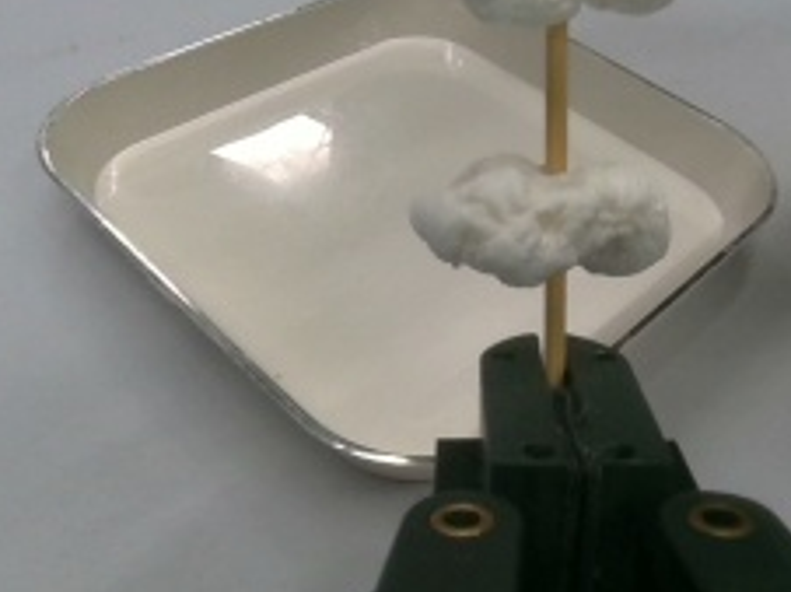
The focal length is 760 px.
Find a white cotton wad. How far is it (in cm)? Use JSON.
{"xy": [523, 222], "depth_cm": 9.2}
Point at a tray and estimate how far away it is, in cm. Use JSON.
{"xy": [250, 152], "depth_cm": 21.4}
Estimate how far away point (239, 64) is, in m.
0.223
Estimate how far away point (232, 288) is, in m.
0.181
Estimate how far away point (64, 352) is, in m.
0.167
